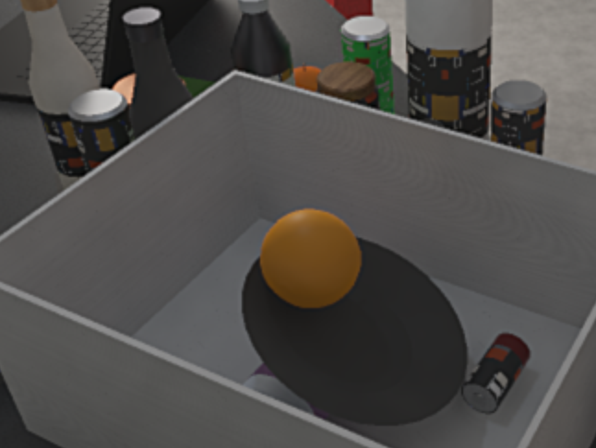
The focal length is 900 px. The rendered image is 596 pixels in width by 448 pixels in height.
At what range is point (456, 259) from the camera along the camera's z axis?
80.5 centimetres

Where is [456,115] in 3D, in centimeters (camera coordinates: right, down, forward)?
(16.1, -11.2, 91.2)

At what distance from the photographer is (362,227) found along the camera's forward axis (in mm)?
855

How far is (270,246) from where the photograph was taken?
66.0 centimetres

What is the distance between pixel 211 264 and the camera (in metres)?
0.889

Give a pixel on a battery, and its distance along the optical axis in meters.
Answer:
(495, 373), 0.698 meters

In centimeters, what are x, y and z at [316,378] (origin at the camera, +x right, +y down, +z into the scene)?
(1.4, 11.1, 65.8)

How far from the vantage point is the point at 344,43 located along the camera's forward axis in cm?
96.7

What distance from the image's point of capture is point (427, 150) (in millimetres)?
750

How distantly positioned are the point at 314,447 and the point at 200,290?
0.354m

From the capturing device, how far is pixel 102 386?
638 millimetres

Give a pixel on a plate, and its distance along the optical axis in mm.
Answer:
[364,341], 699 mm

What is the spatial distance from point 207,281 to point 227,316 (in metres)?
0.054

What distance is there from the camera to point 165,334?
0.823 m

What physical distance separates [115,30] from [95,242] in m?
0.385

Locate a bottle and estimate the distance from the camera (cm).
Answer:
(449, 13), 84.1 cm

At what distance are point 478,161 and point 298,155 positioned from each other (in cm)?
19.2
